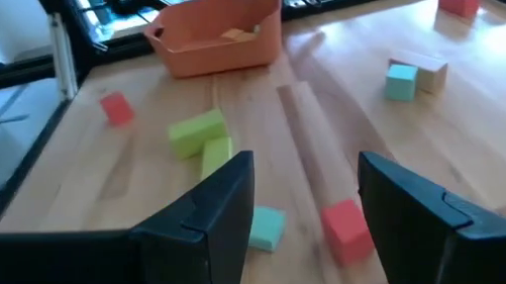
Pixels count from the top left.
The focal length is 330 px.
Prompt: A speaker who always confuses left and right asks for 'the left one' of the red bar-shaped block located at <116, 107> and the teal block located at <269, 218> in this picture. Which do they actually want, the teal block located at <269, 218> or the red bar-shaped block located at <116, 107>?
(a) the red bar-shaped block
(b) the teal block
Response: (b)

Prompt: Suppose a toy car drives from the red bar-shaped block located at <116, 107> straight to the photo's left side. Does it have to cross the middle of the photo?
(a) yes
(b) no
Response: (b)

